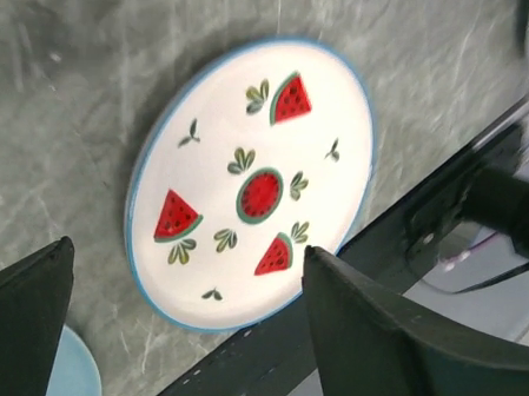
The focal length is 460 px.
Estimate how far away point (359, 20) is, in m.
0.32
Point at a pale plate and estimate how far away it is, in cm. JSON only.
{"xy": [200, 233], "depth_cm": 30.6}
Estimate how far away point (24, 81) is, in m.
0.22
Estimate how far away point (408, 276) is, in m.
0.51
